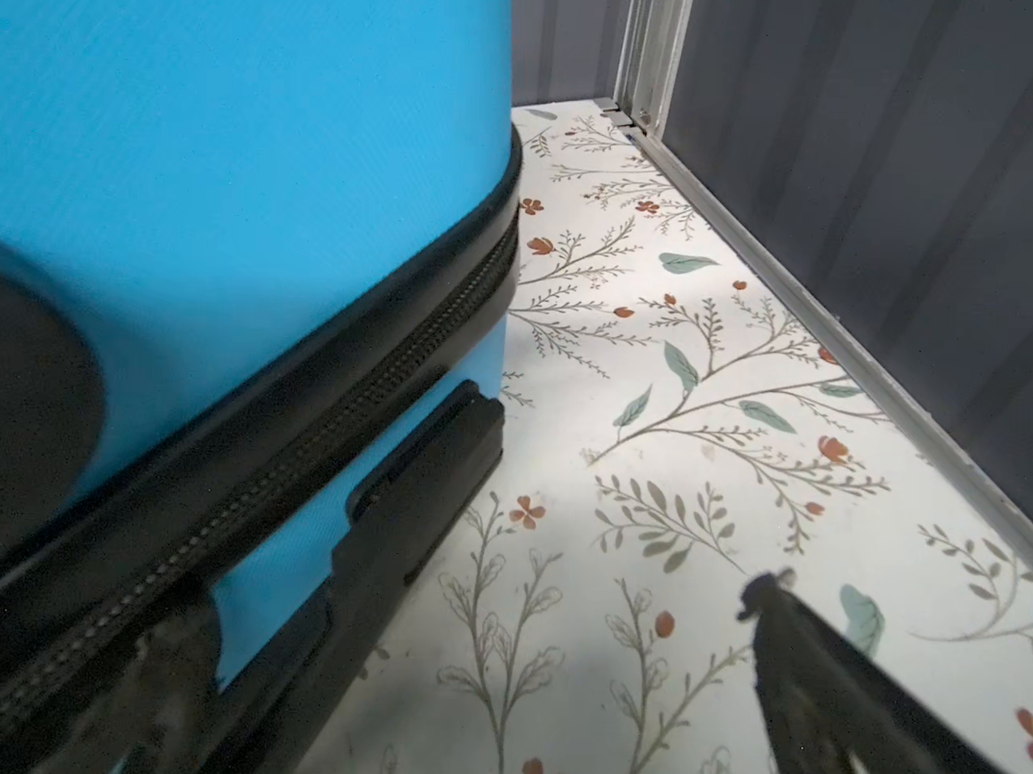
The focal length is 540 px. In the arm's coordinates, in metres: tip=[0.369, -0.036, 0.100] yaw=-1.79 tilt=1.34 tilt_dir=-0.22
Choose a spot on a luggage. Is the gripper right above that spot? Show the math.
Luggage: pixel (118, 89)
Going straight down, the gripper lands at: (476, 762)
Error right in the image ≈ -0.046 m
Error up in the image ≈ 0.029 m
Image right, in the arm's axes = (cos(yaw), sin(yaw)) = (cos(-1.79), sin(-1.79)) = (-0.217, -0.976)
Image up, in the arm's axes = (-sin(yaw), cos(yaw)) = (0.976, -0.217)
Move = error right × image right + error up × image up = -0.046 × (-0.217, -0.976) + 0.029 × (0.976, -0.217) = (0.038, 0.039) m
Target = tip + move = (0.369, -0.036) + (0.038, 0.039) = (0.407, 0.003) m
Length of the move = √(0.038² + 0.039²) = 0.054 m
Lined up (within 0.02 m)? 0.054 ≥ 0.02, so no
